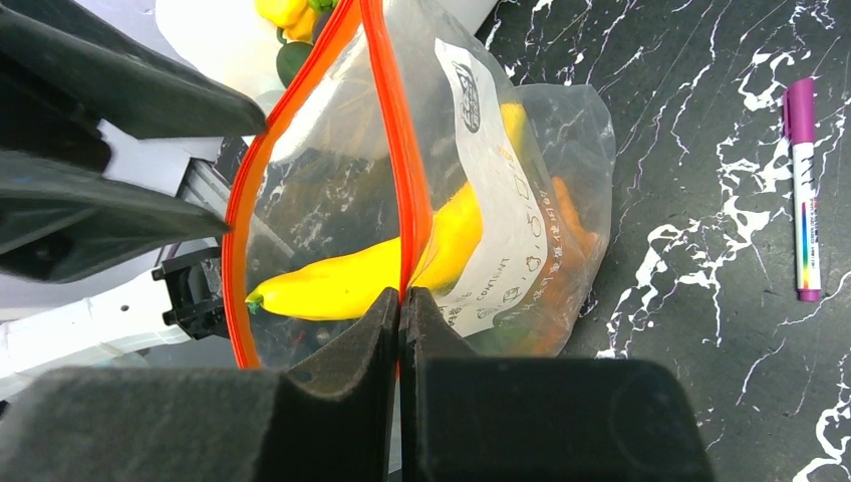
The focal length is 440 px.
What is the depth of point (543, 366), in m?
0.035
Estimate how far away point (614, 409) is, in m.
0.031
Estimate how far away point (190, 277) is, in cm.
40.7
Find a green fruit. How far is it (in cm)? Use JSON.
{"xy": [293, 54], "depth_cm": 47.3}
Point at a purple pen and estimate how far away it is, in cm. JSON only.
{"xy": [799, 102], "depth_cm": 27.5}
